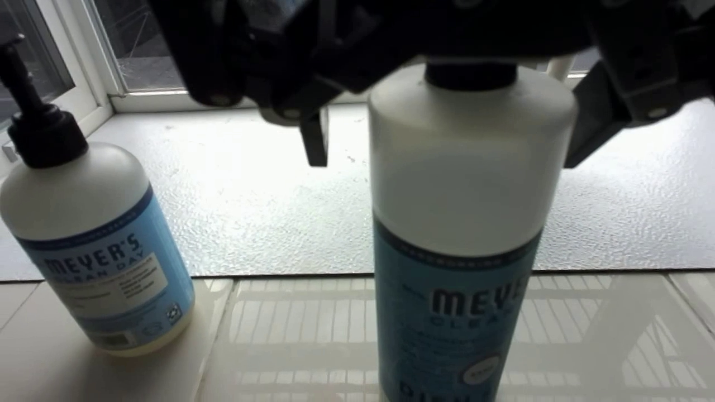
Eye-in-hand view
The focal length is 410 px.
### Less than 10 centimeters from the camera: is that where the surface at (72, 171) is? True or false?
false

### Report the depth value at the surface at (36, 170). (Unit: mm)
The distance from the camera to the surface at (36, 170) is 234 millimeters.

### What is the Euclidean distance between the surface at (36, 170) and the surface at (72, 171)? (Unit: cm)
Between the surface at (36, 170) and the surface at (72, 171), the distance is 1.9 centimeters.

